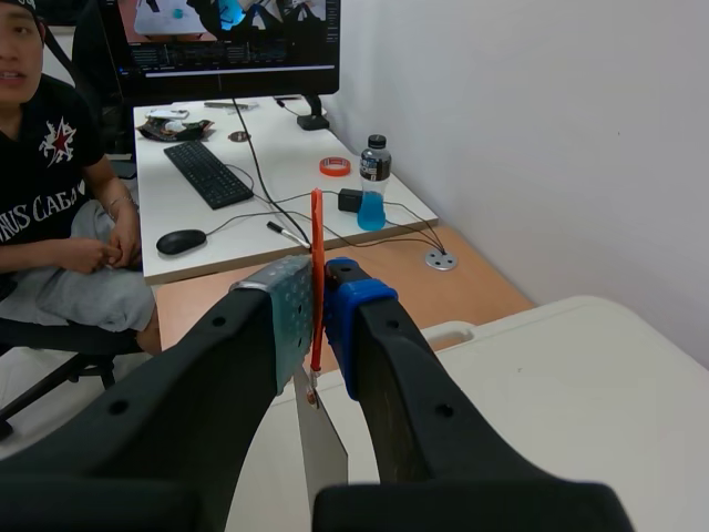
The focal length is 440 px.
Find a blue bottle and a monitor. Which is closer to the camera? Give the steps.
Blue bottle: pixel (374, 169), depth ~ 93.0 cm
Monitor: pixel (178, 50), depth ~ 109.5 cm
Comparison: 93.0 < 109.5
Answer: blue bottle
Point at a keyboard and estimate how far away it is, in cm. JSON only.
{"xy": [213, 180], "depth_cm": 114.0}
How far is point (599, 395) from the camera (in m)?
0.45
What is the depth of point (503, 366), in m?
0.47
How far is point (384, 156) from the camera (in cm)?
92.3
